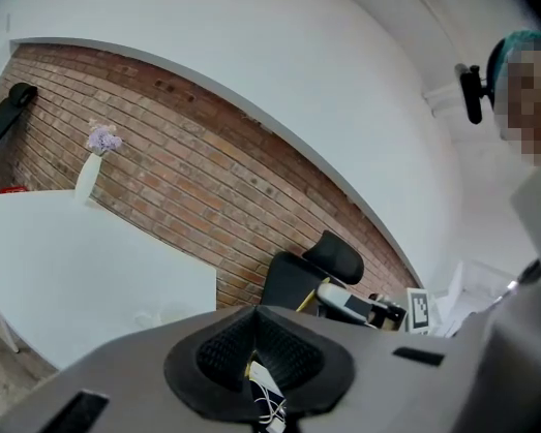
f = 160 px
Input: Point to a brick wall. Return JSON.
Output: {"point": [234, 202]}
